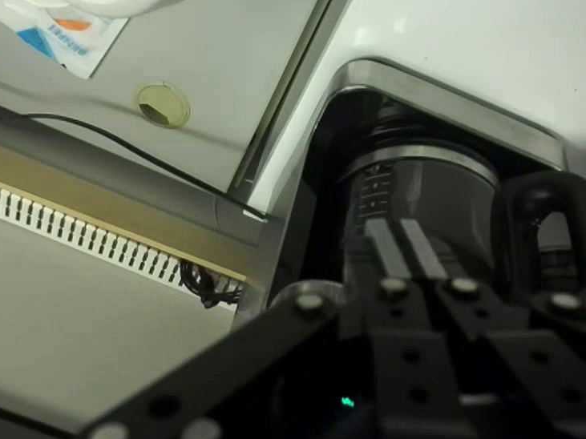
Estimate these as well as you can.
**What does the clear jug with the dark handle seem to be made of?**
Glass or clear plastic

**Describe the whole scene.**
A tilted view shows a see-through jug with a black handle sitting in a dark, metal-rimmed recess beside a glossy white surface. To the left are grey desk-like surfaces with a round cable hole, a black cable, a slotted strip and part of a white packet with blue and orange printing. Dark, blurry gripper parts cover much of the bottom of the photo.

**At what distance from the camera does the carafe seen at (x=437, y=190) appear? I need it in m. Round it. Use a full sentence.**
The z-distance from the camera to the carafe seen at (x=437, y=190) is 0.39 m.

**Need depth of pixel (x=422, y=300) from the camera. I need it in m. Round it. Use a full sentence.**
From where the picture was taken, pixel (x=422, y=300) is about 0.13 m away.

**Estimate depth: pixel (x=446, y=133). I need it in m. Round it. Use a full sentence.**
Pixel (x=446, y=133) has a depth from the camera of 0.43 m.

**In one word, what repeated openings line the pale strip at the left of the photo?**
Slots

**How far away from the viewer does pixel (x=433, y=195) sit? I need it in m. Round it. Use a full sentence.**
The distance from the camera to pixel (x=433, y=195) is 0.39 m.

